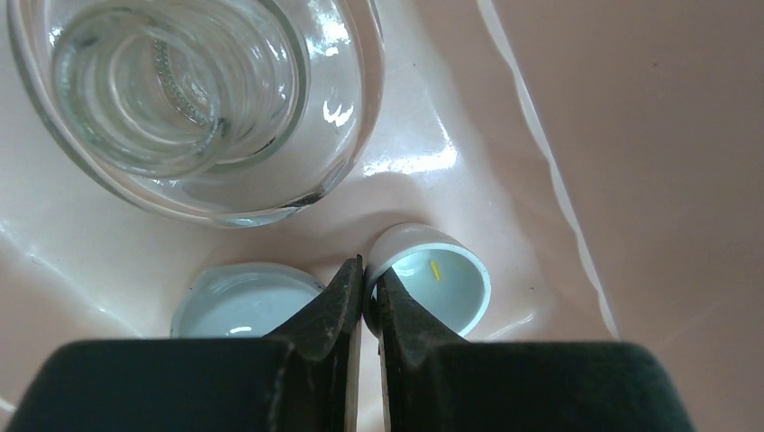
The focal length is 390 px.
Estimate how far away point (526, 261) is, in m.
0.183
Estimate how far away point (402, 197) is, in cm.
15.6
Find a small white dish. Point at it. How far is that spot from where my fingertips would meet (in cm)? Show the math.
Where the fingertips would meet: at (369, 269), depth ≈ 14.9 cm
Small white dish: at (441, 272), depth ≈ 16.1 cm
Ahead = object depth - fingertip depth = 16.1 - 14.9 = 1.2 cm
Right of the fingertips ≈ 3.0 cm
Down from the fingertips ≈ 0.3 cm
Total distance = sqrt(ahead^2 + right^2 + down^2) = sqrt(1.2^2 + 3.0^2 + 0.3^2) = 3.2 cm
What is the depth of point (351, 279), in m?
0.119
